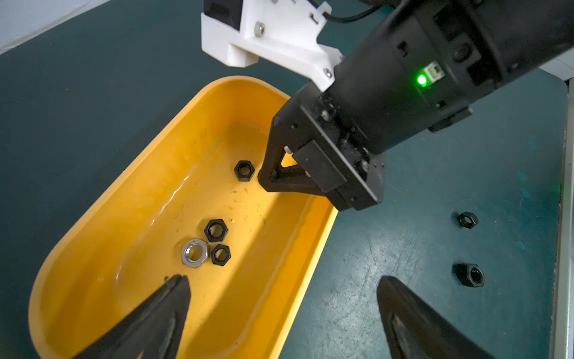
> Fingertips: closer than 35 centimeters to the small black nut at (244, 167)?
Yes.
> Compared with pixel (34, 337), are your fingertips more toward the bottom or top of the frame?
Top.
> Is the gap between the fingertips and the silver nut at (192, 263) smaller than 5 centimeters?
No.
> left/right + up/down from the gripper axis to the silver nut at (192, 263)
Left by 8.7 centimeters / down by 6.9 centimeters.
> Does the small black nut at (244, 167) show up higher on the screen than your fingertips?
Yes.
